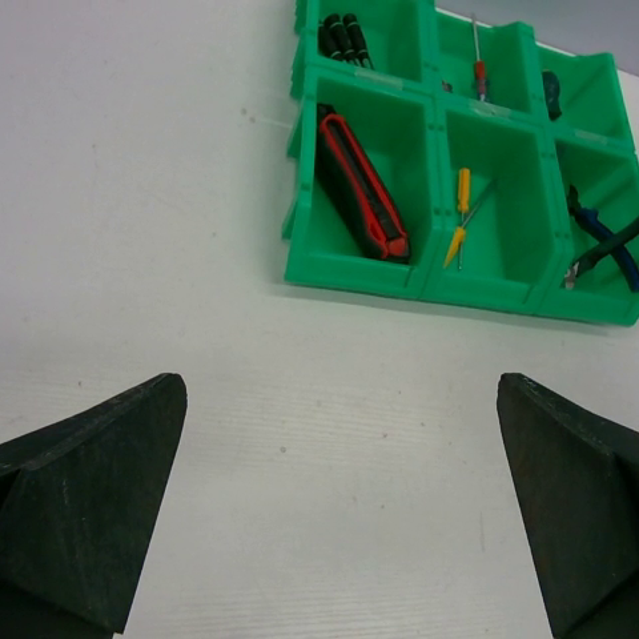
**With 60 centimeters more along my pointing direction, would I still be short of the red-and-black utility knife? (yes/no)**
no

